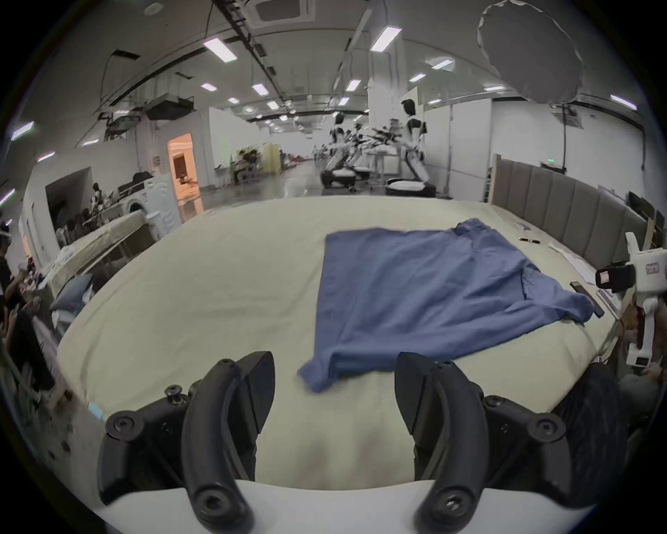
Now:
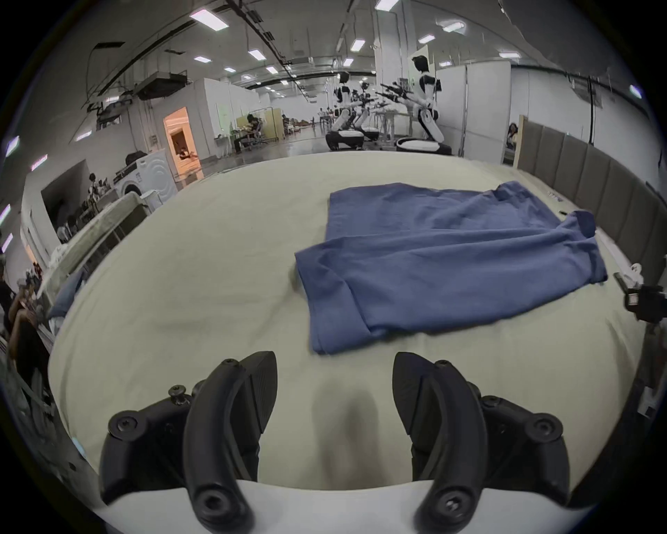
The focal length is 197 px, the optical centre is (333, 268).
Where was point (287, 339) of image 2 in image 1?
[299, 313]
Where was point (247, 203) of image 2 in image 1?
[262, 238]
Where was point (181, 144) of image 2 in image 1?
[182, 168]
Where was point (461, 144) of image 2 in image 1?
[446, 182]
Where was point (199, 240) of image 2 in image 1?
[229, 262]
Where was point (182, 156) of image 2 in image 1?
[182, 181]
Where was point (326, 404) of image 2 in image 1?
[319, 340]
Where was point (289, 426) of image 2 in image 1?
[300, 351]
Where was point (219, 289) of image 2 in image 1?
[253, 291]
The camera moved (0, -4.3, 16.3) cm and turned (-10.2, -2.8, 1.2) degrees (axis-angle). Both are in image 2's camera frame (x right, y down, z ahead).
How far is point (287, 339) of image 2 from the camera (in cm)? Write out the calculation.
In image 1: (299, 313)
Lens distortion: small
Without the rotation = (299, 313) rotated by (10.2, 2.8, -1.2) degrees = (310, 278)
Disparity in y = 278 − 339 = -61 px
Pixels from centre = 278 − 268 = 10 px
Depth = (focal length × move down − pixels from centre × move ahead) ÷ disparity = (197 × (-4.3) − 10 × 16.3) ÷ (-61) = (-847.1 − 163) ÷ (-61) = -1010.1 ÷ (-61) = 16.6 cm
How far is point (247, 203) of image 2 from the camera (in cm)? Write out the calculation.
In image 1: (262, 238)
Lens distortion: too large to triangulate
Estimated depth ≈ 41.4 cm
